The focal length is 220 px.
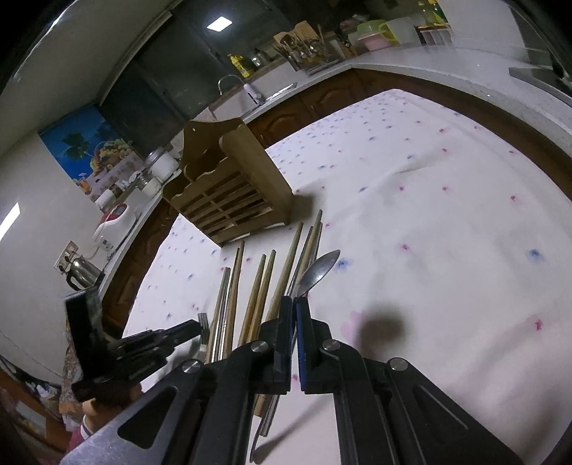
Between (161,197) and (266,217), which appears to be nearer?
(266,217)

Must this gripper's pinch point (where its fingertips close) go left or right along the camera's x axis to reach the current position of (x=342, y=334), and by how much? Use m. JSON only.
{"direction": "right", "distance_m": 0.038}

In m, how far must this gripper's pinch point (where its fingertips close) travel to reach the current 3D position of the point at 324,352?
0.053

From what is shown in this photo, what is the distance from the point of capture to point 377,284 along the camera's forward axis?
0.538 feet

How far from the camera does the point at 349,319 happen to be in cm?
15.9

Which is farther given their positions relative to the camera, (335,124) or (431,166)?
(335,124)

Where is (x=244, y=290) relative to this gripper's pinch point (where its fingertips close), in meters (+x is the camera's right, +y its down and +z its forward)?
(-0.055, 0.017, 0.123)

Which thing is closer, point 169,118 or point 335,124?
point 335,124

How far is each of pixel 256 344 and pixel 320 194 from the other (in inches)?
9.42

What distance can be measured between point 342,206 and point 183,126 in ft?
7.292

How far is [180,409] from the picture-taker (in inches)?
1.77

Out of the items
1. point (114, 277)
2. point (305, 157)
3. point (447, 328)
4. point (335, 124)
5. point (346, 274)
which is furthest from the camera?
point (114, 277)

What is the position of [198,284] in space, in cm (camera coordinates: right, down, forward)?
(-14.7, 6.2, 32.5)

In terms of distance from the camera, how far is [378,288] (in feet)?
0.529

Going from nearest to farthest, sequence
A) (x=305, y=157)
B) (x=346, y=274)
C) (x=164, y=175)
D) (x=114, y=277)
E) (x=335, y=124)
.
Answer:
(x=346, y=274) < (x=305, y=157) < (x=335, y=124) < (x=114, y=277) < (x=164, y=175)

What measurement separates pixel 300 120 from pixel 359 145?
3.315 ft

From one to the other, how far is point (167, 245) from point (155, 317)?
270 millimetres

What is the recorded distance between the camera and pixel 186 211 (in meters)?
0.303

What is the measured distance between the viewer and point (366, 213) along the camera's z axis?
0.714 ft

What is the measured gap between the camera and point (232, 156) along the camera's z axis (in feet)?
0.726

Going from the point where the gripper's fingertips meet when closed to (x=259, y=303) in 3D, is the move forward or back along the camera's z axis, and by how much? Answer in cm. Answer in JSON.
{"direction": "forward", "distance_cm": 9.5}

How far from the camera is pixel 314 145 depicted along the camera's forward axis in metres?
0.413

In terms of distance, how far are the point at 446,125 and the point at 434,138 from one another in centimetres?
4.2

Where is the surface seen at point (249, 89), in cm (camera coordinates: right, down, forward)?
(-30.8, -116.3, 132.8)

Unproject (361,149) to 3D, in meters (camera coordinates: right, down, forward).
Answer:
(0.109, -0.148, 0.305)

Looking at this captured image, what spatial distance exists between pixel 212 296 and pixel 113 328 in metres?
0.994

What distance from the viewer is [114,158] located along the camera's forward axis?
5.172 feet
